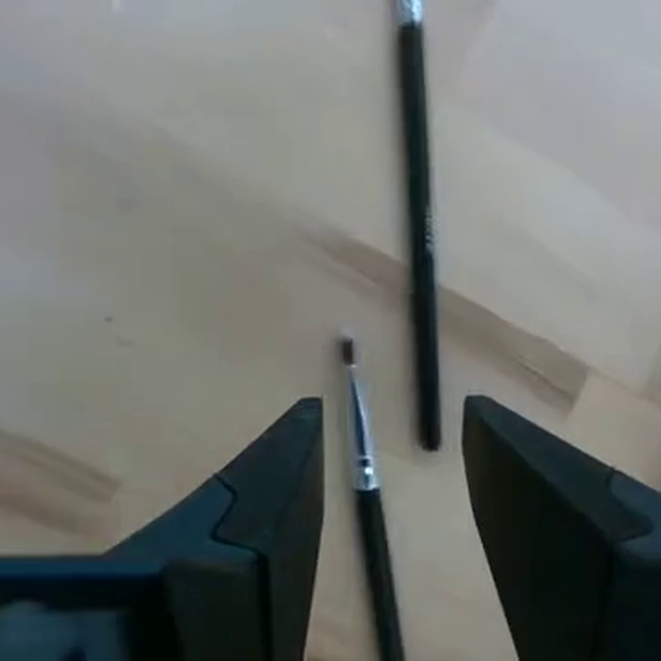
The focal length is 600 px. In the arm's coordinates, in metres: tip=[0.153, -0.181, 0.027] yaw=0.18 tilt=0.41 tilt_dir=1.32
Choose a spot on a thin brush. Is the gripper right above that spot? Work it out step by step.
Thin brush: pixel (360, 458)
Spot straight below the gripper: (360, 401)
Gap right in the image ≈ 0.000 m
Gap up in the image ≈ -0.013 m
Image right, in the arm's axes = (cos(yaw), sin(yaw)) = (cos(0.18), sin(0.18)) = (0.984, 0.179)
Image up, in the arm's axes = (-sin(yaw), cos(yaw)) = (-0.179, 0.984)
Move = gap right * image right + gap up * image up = 0.000 * (0.984, 0.179) + (-0.013) * (-0.179, 0.984) = (0.002, -0.013) m
New position = tip + move = (0.153, -0.181) + (0.002, -0.013) = (0.155, -0.194) m
Length of the move = sqrt(0.002^2 + (-0.013)^2) = 0.013 m
Lined up (within 0.02 m)? 0.013 < 0.02, so yes
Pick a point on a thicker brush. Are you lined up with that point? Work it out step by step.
Thicker brush: pixel (417, 239)
Spot straight below the gripper: (360, 401)
Gap right in the image ≈ 0.014 m
Gap up in the image ≈ 0.041 m
Image right, in the arm's axes = (cos(yaw), sin(yaw)) = (cos(0.18), sin(0.18)) = (0.984, 0.179)
Image up, in the arm's axes = (-sin(yaw), cos(yaw)) = (-0.179, 0.984)
Move = gap right * image right + gap up * image up = 0.014 * (0.984, 0.179) + 0.041 * (-0.179, 0.984) = (0.006, 0.043) m
New position = tip + move = (0.153, -0.181) + (0.006, 0.043) = (0.159, -0.138) m
Length of the move = sqrt(0.006^2 + 0.043^2) = 0.043 m
Lined up (within 0.02 m)? 0.043 >= 0.02, so no
